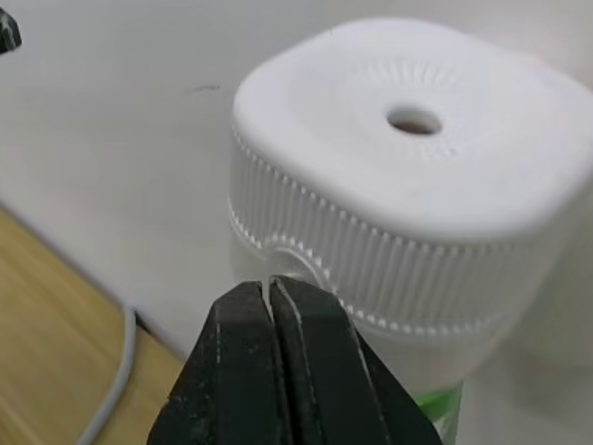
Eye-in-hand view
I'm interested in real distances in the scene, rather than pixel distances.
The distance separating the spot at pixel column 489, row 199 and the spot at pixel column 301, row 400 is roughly 4.3 cm.
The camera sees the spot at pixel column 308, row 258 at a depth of 10.1 cm.
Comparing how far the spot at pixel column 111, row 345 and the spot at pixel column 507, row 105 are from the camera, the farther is the spot at pixel column 111, row 345.
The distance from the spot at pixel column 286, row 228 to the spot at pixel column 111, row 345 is 30.9 cm.
